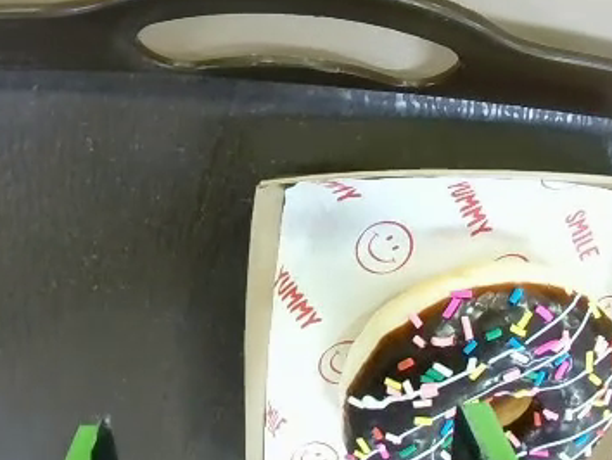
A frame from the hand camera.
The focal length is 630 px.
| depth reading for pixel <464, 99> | 182 mm |
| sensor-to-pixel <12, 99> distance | 170 mm |
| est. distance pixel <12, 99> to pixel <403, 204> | 121 mm |
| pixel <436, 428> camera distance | 174 mm |
